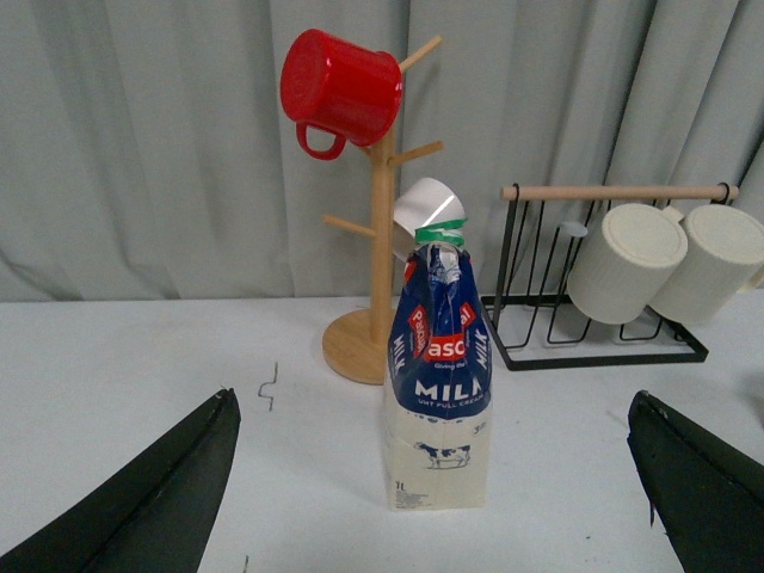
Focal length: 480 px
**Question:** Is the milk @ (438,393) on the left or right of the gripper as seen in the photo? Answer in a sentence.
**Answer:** Compared with the jaws, the milk @ (438,393) is off to the right.

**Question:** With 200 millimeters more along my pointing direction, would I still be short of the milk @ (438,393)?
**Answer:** Nope

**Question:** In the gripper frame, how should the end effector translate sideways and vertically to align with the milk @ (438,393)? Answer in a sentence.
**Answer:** In the gripper's own frame, pointing the fingers straight at the milk @ (438,393) calls for a shift of 24 millimeters to the right and 120 millimeters down.

